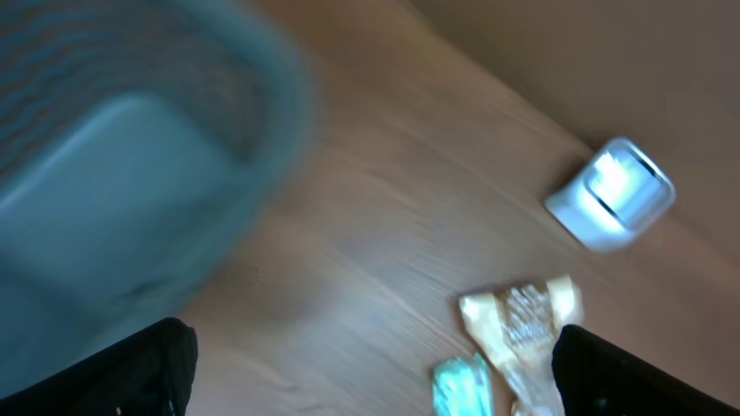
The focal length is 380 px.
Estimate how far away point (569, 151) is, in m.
0.601
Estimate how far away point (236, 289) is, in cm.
46.0
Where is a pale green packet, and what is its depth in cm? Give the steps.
Position in the image: (460, 383)
Edge pixels: (433, 384), (490, 384)
Size in the image = 490 - 433 = 57 px
Physical size ~ 7.4 cm
Depth = focal length * physical size / size in the image = 380 * 7.4 / 57 = 49.3 cm
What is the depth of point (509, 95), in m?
0.600
